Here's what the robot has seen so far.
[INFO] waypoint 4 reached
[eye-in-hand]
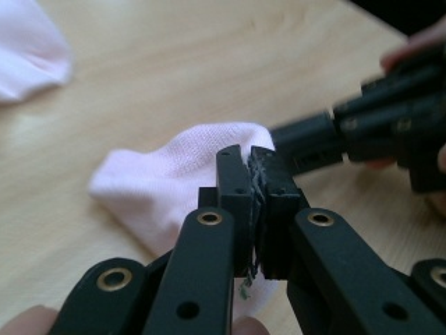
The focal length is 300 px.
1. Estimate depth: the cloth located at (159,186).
4 inches
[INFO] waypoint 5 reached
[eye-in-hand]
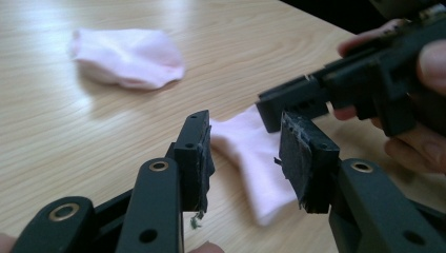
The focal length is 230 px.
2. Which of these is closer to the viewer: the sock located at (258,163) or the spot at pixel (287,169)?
The spot at pixel (287,169)
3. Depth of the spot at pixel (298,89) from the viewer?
5 inches
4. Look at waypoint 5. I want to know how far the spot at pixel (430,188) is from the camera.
7 inches
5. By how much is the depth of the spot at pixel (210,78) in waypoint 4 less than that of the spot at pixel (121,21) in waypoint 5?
4 inches
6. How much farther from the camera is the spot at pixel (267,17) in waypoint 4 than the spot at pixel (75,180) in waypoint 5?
7 inches
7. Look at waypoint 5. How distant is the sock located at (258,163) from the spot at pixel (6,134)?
7 inches
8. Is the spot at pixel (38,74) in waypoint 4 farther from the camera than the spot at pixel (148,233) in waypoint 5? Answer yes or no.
Yes
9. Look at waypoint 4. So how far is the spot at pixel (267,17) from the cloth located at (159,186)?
10 inches
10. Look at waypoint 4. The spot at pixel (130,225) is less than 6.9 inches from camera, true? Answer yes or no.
Yes
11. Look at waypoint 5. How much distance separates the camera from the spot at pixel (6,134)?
6 inches
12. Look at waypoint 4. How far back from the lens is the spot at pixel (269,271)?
3 inches
